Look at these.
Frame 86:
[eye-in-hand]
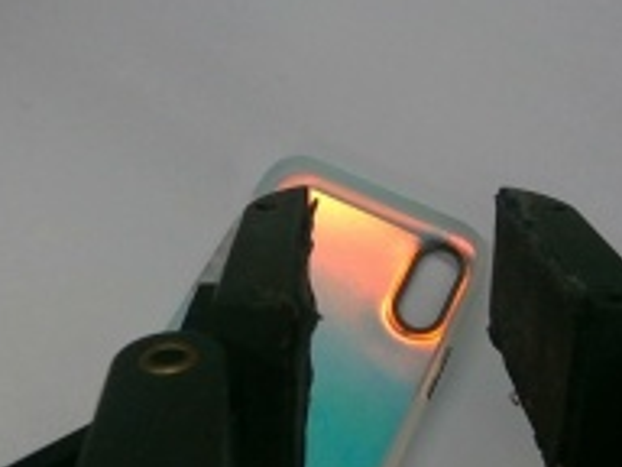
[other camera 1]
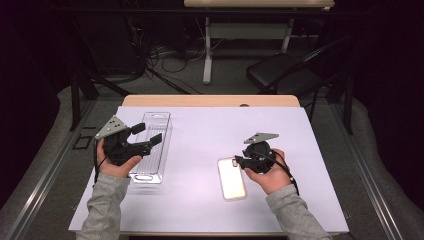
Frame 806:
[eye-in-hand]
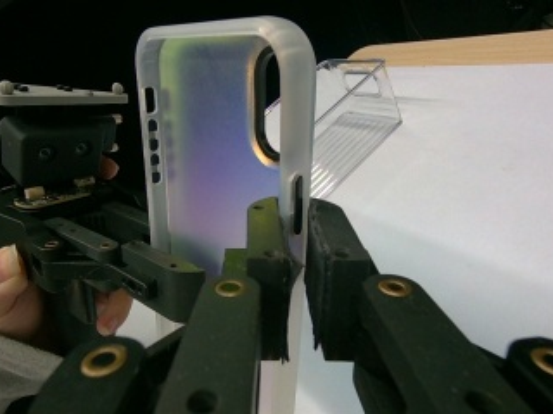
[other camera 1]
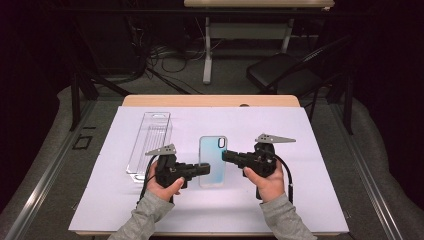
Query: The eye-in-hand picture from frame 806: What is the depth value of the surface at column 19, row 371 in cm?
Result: Roughly 21.4 centimeters from the viewpoint.
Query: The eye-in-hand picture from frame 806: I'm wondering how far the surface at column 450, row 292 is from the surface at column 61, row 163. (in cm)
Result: Close to 24.6 centimeters.
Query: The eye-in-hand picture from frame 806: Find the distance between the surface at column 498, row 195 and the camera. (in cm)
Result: Looks like 28.6 centimeters.
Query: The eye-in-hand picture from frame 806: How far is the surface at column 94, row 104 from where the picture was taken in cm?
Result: Close to 19.8 centimeters.
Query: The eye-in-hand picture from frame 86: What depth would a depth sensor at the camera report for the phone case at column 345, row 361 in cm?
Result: That's 20.3 centimeters.
